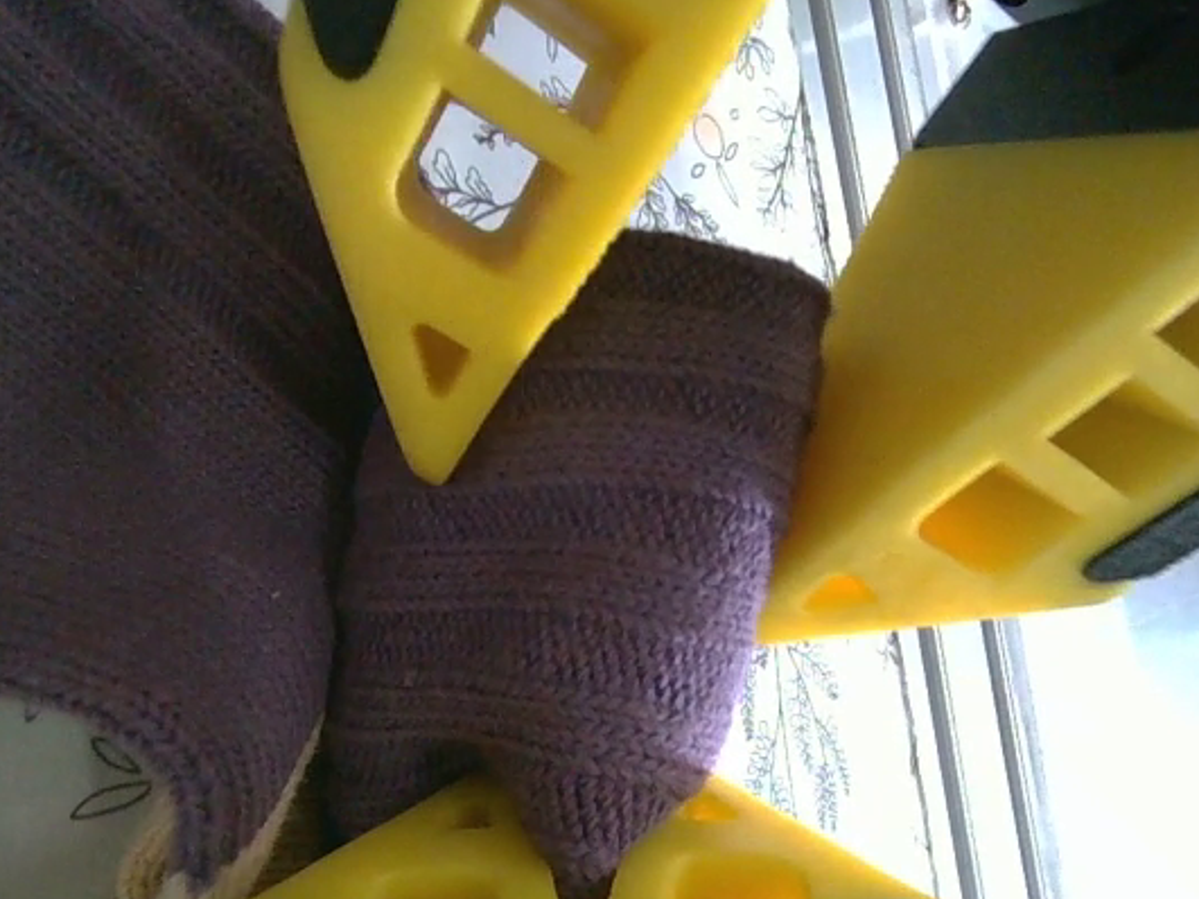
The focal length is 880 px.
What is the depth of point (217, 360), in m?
0.094
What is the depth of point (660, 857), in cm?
7.3
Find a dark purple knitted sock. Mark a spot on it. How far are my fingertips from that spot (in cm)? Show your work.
Where the fingertips would meet: at (582, 827), depth ≈ 9.4 cm
Dark purple knitted sock: at (549, 611), depth ≈ 7.4 cm
Forward = object depth - fingertip depth = 7.4 - 9.4 = -2.0 cm
Right of the fingertips ≈ -0.3 cm
Down from the fingertips ≈ -2.5 cm
Total distance = sqrt(forward^2 + right^2 + down^2) = sqrt((-2.0)^2 + (-0.3)^2 + (-2.5)^2) = 3.2 cm
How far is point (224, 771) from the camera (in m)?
0.076
